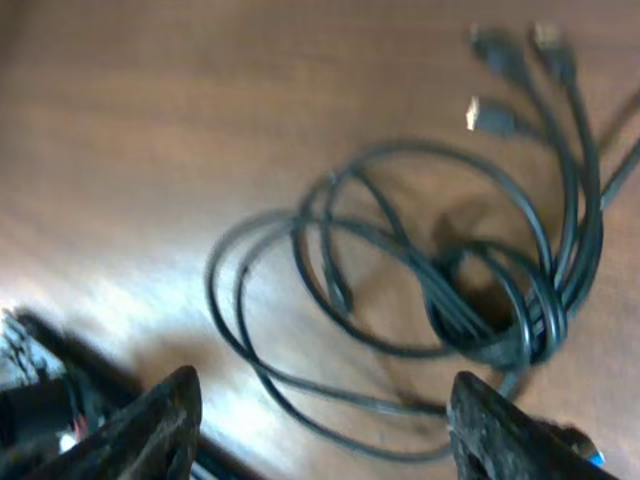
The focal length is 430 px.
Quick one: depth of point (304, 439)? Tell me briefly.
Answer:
It's 12.6 inches away.
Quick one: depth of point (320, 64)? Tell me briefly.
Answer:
It's 12.4 inches away.
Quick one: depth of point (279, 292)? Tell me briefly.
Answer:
It's 13.2 inches away.
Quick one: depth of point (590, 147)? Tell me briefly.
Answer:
It's 8.5 inches away.
